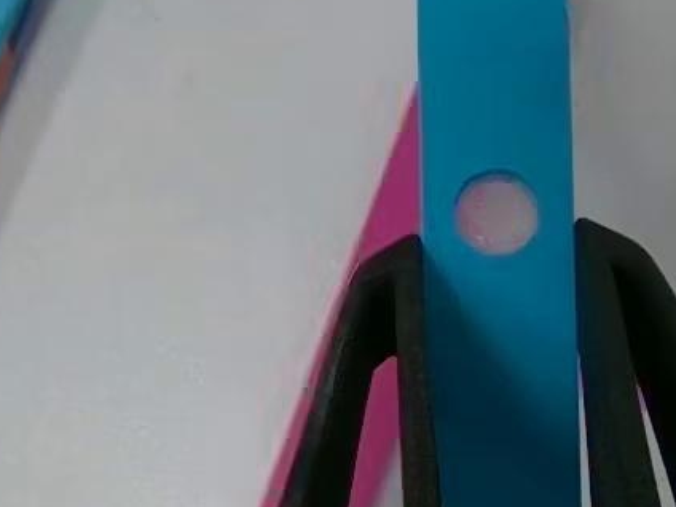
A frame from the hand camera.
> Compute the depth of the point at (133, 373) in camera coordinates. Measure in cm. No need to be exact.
approx. 19 centimeters
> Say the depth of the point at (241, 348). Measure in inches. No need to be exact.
approx. 7 inches
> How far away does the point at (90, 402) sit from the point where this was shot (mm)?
approx. 193 millimeters
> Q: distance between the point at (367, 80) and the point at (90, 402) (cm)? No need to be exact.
approx. 8 centimeters
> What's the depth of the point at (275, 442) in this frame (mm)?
approx. 187 millimeters
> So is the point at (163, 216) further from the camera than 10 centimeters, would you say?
yes
